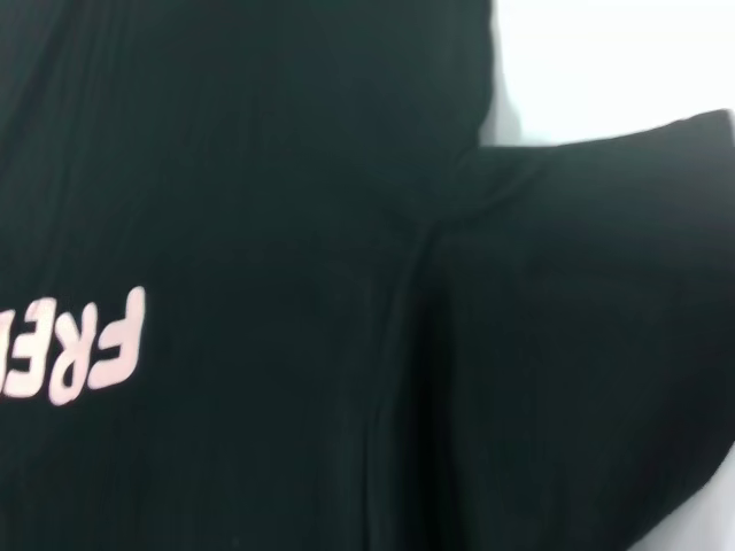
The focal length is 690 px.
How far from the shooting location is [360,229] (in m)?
0.282

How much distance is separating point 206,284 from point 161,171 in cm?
8.1

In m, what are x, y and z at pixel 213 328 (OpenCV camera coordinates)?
(-0.072, 0.023, 0.312)

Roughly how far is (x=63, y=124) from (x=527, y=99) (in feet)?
1.018

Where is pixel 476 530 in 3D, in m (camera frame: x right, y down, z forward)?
(0.032, 0.080, 0.221)

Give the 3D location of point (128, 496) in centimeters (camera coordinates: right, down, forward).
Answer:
(-10.8, 9.6, 30.9)

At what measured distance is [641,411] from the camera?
0.204 metres

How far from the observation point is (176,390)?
31.2 centimetres

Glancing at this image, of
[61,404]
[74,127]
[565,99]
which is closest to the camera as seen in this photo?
[565,99]

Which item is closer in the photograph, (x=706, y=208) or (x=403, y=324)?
(x=706, y=208)

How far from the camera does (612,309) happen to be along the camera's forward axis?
218 mm

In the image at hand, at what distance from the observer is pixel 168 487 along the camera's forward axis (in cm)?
29.7

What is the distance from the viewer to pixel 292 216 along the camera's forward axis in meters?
0.306

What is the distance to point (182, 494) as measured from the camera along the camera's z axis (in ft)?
0.955

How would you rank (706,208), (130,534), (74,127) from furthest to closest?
(74,127) > (130,534) > (706,208)

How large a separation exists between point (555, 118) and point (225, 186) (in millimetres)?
162

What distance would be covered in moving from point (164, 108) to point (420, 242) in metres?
0.196

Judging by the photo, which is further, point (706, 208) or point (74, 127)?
point (74, 127)

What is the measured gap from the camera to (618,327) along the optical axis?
0.706 ft

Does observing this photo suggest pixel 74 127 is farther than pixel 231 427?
Yes

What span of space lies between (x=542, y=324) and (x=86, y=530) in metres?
0.227

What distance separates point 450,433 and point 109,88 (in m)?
0.311

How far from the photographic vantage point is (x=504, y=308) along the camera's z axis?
23.8 cm
